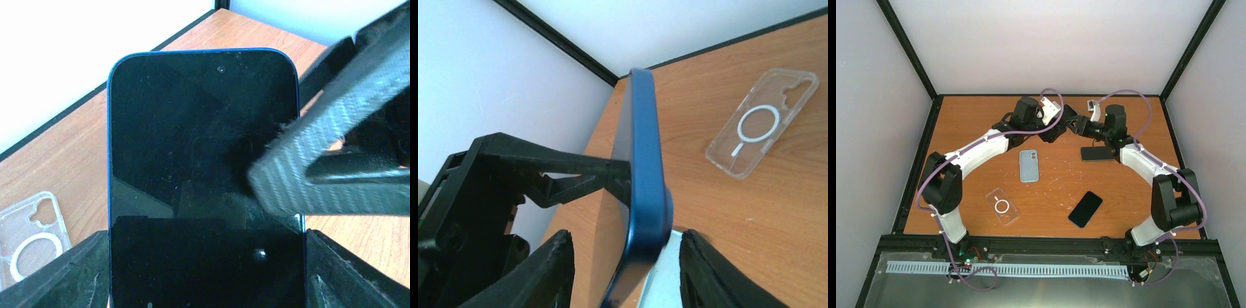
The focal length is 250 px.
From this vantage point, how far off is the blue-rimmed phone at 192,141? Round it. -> approx. 9 cm
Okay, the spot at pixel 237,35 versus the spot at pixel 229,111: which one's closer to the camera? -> the spot at pixel 229,111
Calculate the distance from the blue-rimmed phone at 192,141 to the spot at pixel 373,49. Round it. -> approx. 6 cm
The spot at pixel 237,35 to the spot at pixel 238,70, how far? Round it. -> approx. 52 cm
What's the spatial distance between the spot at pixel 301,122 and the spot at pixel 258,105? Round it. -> approx. 2 cm
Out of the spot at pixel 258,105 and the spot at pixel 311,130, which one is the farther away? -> the spot at pixel 258,105
